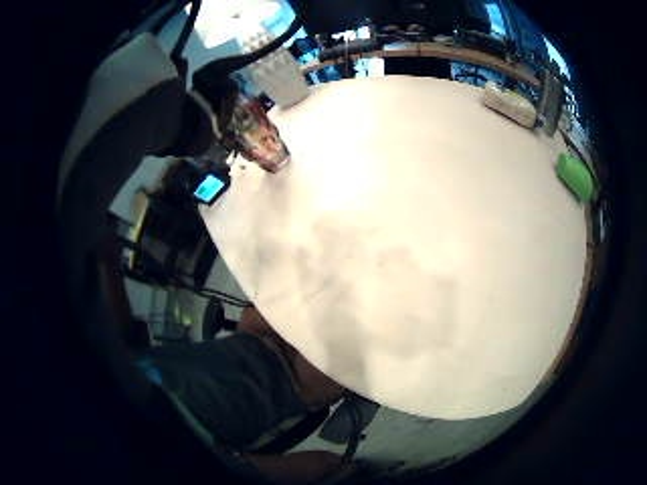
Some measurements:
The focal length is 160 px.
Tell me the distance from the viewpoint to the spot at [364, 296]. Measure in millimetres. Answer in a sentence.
The spot at [364, 296] appears at a camera distance of 184 millimetres.
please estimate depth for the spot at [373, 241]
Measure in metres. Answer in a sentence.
The spot at [373, 241] appears at a camera distance of 0.202 metres.
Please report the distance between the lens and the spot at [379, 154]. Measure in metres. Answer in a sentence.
The spot at [379, 154] has a depth from the camera of 0.237 metres.
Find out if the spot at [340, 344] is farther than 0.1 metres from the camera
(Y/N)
Y
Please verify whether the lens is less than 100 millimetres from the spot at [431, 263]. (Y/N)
N
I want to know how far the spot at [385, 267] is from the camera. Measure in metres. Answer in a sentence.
The depth of the spot at [385, 267] is 0.184 metres.
